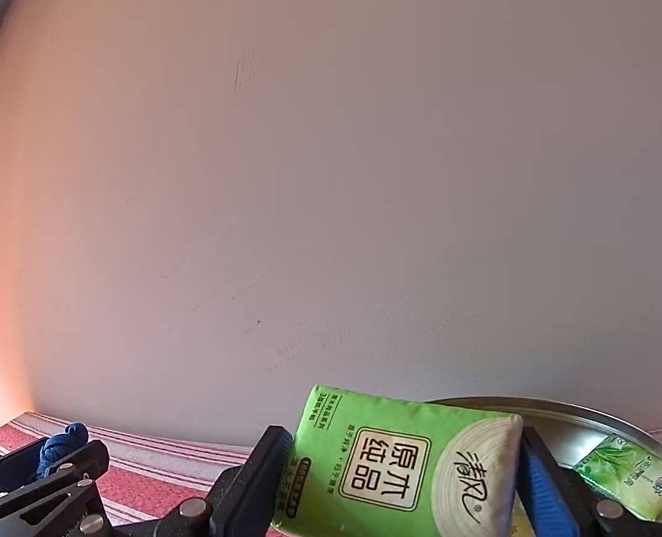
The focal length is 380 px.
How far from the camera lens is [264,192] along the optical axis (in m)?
0.38

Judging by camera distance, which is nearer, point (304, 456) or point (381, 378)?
point (304, 456)

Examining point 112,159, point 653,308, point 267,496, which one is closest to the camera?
point 267,496

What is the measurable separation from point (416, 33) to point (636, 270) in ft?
1.17

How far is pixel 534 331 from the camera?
0.35 m

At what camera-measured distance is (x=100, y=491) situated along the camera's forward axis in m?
0.28

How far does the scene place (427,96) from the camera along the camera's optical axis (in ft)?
1.15

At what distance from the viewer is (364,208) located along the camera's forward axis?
1.209 ft

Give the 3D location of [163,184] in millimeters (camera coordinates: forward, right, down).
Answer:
(392, -190, -100)

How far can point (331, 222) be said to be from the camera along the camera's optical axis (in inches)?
14.70

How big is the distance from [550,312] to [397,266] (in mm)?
172

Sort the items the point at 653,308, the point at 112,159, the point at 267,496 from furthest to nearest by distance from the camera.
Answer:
the point at 112,159 > the point at 653,308 > the point at 267,496

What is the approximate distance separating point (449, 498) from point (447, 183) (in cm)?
32.5

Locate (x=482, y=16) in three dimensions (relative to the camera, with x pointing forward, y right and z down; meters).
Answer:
(0.321, 0.144, -0.284)

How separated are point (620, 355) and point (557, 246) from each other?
15.9 cm

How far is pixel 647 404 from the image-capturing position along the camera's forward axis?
33.1 centimetres

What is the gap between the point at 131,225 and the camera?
15.73 inches

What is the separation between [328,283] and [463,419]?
0.29 meters

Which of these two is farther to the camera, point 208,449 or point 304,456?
point 208,449

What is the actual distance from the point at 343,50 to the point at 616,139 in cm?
31.0

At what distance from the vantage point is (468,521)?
7.2cm

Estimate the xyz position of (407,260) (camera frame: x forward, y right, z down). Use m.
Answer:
(0.367, 0.075, -0.009)
